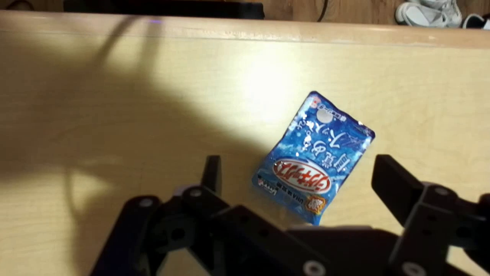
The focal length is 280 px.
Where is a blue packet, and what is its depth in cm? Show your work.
Location: (314, 161)
Endpoints: (283, 205), (345, 113)
Size in the image = √((345 − 283)² + (205 − 113)²) = 111 px
Actual size ≈ 12.2 cm
Distance from the camera = focal length × actual size ÷ size in the image = 280 × 12.2 ÷ 111 = 30.8 cm
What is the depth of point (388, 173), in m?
0.14
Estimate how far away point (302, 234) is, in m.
0.09
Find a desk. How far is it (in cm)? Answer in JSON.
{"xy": [432, 107], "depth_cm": 31.6}
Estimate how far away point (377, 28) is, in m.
0.30
